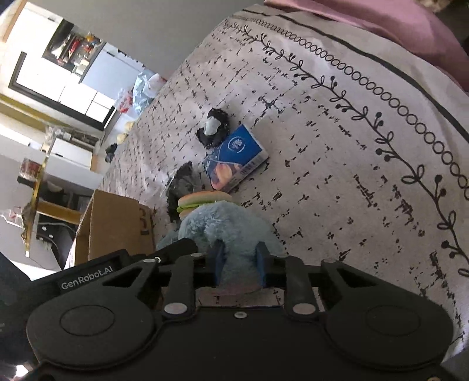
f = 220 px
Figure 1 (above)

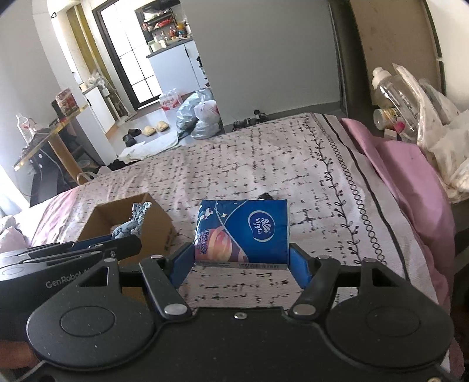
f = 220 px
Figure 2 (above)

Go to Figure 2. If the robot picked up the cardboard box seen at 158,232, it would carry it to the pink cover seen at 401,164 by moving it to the right in the frame.
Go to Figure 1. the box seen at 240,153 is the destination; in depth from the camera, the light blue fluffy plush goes farther
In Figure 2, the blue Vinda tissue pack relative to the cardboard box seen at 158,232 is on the right.
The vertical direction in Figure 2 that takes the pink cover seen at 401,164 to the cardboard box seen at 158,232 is down.
